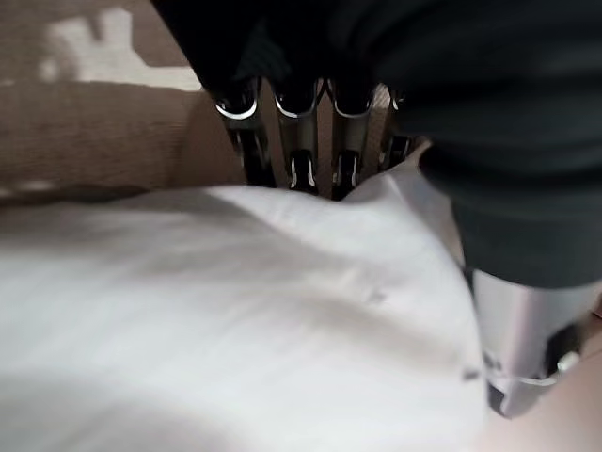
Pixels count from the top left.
How far into the scene is the point at x=77, y=397, counting from the camera? Answer in a sentence.
Answer:
That's 92 millimeters.
Range to the point at x=110, y=428? Answer in a sentence.
Answer:
The camera is 93 millimeters from the point at x=110, y=428.
What's the distance to the point at x=244, y=117 from the camera position? Answer in a sentence.
Answer:
That's 101 millimeters.
The point at x=473, y=154 and the point at x=224, y=383: distance? Tell me briefly.
Answer:
Approximately 99 millimeters.
Please report the distance between the lens and the point at x=169, y=259. Tell me briefly.
Answer:
Depth: 99 millimeters.
